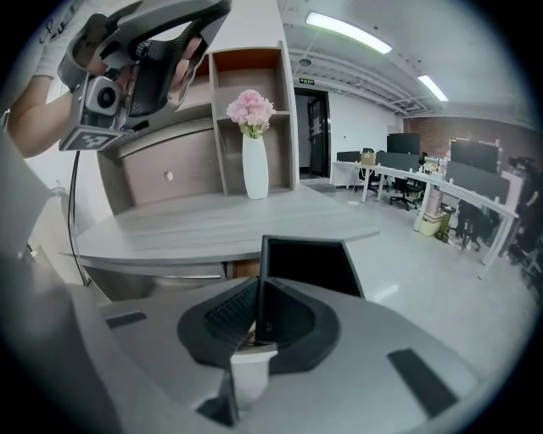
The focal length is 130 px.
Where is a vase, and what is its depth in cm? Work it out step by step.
Pixel: (255, 162)
Edges: (242, 167), (267, 165)
Size in the image = √((267 − 242)² + (167 − 165)²) = 25 px
Actual size ≈ 7.3 cm
Depth = focal length × actual size ÷ size in the image = 130 × 7.3 ÷ 25 = 38.0 cm
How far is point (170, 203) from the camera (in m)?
0.46
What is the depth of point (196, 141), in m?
0.47
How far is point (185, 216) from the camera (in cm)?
30.8
